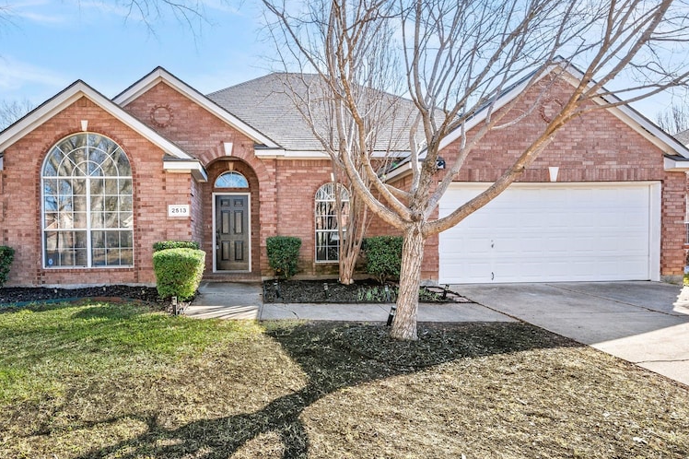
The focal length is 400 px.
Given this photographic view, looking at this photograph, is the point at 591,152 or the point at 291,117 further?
the point at 291,117

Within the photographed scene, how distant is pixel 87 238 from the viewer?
8.85 metres

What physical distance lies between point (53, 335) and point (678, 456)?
20.9ft

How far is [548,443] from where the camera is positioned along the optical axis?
107 inches

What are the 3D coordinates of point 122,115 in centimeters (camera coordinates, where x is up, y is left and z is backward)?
(254, 502, -870)

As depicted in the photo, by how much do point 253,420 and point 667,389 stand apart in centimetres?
373

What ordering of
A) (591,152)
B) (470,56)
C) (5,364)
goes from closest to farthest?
(5,364), (470,56), (591,152)

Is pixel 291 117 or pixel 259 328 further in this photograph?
pixel 291 117

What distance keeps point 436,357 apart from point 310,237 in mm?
7419

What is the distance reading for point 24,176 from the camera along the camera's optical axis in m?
8.55

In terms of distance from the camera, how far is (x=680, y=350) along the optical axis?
195 inches

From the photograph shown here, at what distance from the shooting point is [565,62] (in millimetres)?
4674

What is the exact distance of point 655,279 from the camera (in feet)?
34.0

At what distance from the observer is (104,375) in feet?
11.9

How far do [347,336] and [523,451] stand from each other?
8.96 feet

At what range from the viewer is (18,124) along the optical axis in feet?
27.4

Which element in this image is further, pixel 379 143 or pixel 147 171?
pixel 379 143

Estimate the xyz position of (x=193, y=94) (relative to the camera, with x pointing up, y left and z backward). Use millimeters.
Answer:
(3780, 4299, -11059)

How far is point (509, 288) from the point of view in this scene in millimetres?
9260

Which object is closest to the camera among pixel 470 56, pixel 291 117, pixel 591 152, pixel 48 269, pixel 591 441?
pixel 591 441

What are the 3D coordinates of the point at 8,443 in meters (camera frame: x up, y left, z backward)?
(-1.41, 2.22, -2.41)

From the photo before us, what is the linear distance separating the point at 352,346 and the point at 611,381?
8.50ft

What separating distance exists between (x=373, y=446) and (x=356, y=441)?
123mm
